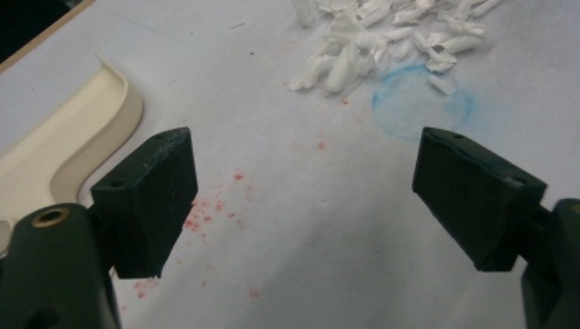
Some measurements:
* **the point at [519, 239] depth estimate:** 0.069m
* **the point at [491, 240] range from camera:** 0.071m
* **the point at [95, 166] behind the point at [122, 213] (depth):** 0.116m
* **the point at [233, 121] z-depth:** 0.176m
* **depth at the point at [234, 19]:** 0.233m
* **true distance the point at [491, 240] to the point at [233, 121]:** 0.140m
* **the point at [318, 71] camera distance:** 0.175m
